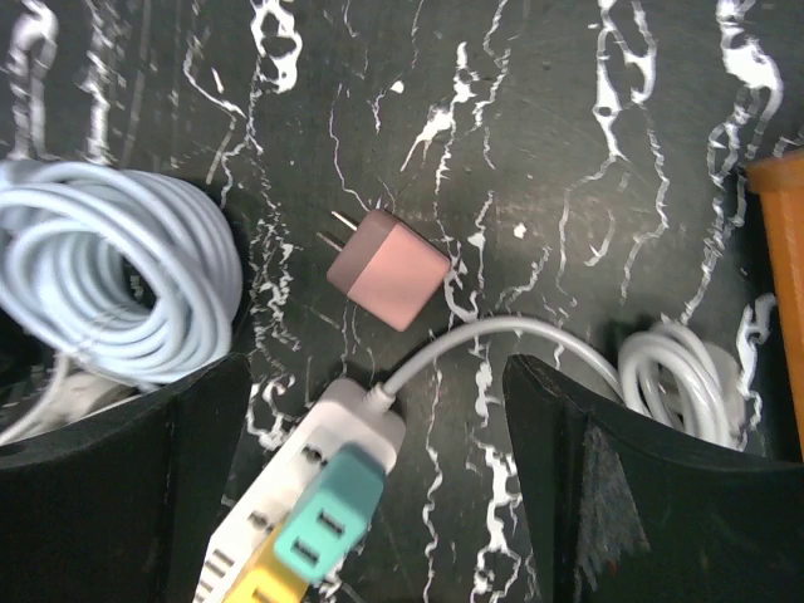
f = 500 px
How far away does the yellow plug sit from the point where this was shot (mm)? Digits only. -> 206
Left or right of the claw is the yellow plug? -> left
